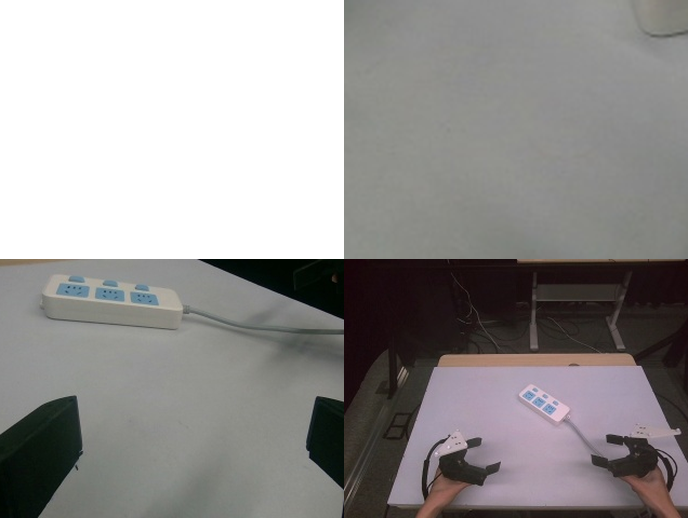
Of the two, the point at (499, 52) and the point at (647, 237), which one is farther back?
The point at (499, 52).
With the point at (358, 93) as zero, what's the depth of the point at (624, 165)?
-0.079 m.
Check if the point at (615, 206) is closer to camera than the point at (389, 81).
Yes.
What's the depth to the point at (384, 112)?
0.268 m.
